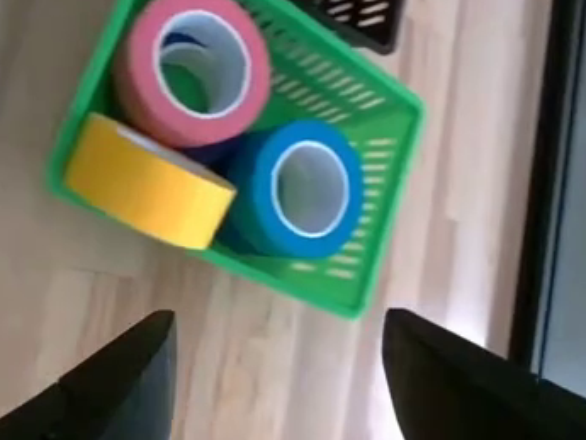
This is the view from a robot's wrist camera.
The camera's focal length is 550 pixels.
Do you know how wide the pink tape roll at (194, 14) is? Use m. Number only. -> 0.061
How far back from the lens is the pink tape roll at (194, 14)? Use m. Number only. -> 0.214
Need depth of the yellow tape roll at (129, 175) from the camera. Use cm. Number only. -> 17.6
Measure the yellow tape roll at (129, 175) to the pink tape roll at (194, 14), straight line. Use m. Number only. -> 0.079
